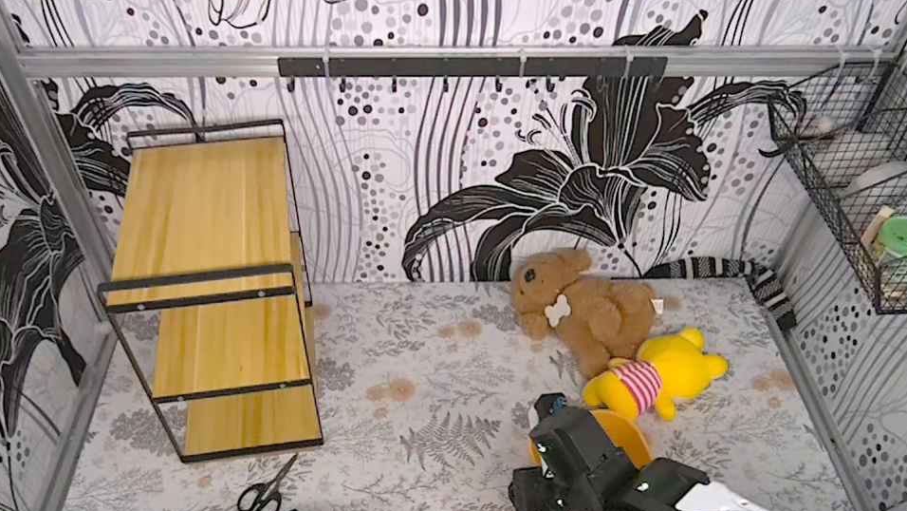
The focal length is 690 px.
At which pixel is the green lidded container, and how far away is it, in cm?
(904, 236), 80.9 cm
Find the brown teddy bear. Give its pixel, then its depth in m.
(601, 323), 1.034 m
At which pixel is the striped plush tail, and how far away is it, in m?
(768, 290), 1.233 m
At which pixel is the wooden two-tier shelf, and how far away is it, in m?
(216, 325), 0.949 m
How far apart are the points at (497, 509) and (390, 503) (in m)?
0.150
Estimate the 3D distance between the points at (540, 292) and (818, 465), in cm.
47.5
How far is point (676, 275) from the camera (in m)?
1.246
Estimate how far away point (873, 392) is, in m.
1.026
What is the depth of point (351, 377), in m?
1.112
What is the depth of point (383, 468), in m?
1.009
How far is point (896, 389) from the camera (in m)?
0.978
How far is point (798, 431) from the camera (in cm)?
104.2
